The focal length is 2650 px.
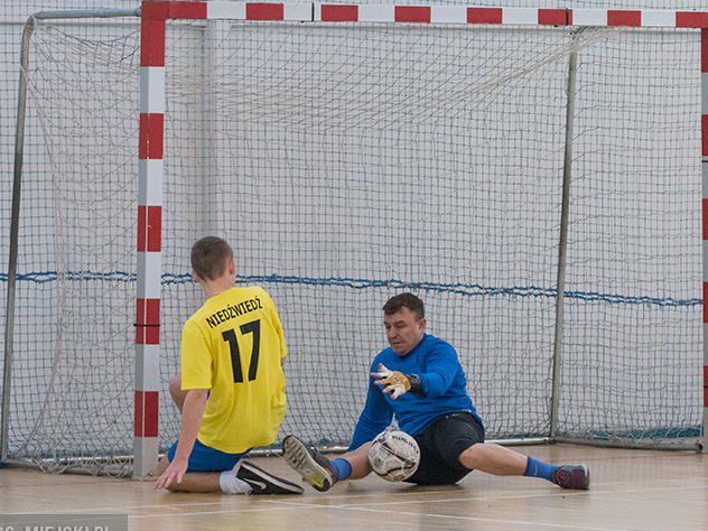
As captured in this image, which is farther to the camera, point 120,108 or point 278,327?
point 120,108

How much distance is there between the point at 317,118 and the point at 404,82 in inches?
42.9

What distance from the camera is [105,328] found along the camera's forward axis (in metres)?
19.1

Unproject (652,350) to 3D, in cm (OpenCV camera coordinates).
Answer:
(259, 73, 2303)

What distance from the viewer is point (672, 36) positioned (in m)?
23.1

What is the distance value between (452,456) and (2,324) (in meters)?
5.64

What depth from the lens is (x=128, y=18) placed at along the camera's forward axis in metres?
20.4

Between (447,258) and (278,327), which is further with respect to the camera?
(447,258)

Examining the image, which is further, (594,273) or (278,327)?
(594,273)

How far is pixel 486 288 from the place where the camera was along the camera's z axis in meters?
22.0

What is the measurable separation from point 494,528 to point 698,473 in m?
4.85

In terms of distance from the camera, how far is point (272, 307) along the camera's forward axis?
14884 millimetres

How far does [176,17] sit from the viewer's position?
52.8 feet

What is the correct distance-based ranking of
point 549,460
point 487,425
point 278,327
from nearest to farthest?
1. point 278,327
2. point 549,460
3. point 487,425

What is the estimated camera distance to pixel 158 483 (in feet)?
45.1

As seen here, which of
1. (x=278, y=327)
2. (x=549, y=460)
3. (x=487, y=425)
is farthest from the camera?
(x=487, y=425)

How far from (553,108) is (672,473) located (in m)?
6.80

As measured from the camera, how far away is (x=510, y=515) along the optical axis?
486 inches

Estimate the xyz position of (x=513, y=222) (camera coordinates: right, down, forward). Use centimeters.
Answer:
(134, -36, 2231)

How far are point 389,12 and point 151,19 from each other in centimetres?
172

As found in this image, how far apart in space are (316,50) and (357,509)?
8.63m

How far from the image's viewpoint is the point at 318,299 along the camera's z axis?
21032mm

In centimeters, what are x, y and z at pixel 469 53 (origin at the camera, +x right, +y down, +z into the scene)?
(96, -177, 2208)
